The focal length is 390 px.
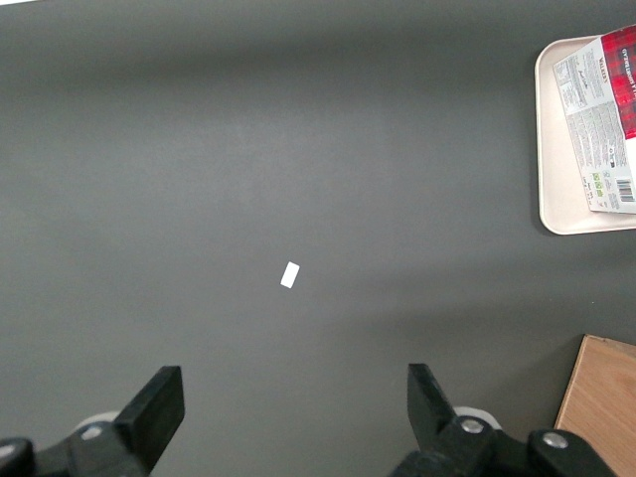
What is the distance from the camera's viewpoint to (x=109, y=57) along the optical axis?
21.36 inches

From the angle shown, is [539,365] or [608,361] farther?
[539,365]

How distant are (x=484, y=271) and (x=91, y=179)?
59.2cm

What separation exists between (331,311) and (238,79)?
14.16 inches

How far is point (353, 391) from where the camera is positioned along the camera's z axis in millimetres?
593

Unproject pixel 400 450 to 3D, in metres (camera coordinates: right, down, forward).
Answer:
(0.128, 0.330, 0.611)

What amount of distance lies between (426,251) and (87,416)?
596mm

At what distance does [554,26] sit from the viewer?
0.52 m

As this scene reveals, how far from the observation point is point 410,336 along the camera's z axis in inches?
22.76

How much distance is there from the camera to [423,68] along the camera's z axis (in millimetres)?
531

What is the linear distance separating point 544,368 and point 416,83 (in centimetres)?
45.8

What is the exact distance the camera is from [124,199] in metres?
0.57

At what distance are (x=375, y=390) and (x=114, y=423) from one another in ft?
1.76

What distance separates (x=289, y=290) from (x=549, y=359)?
0.40m

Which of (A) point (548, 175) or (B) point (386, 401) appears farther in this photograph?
(B) point (386, 401)

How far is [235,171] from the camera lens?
1.830ft

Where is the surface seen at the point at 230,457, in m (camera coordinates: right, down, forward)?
(-0.146, 0.345, 0.618)

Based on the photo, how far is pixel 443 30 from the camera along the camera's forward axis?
52.4cm

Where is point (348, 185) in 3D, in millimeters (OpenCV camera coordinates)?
(39, -84, 553)

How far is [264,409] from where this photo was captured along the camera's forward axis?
60.3 centimetres

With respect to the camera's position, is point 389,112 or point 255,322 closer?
point 389,112
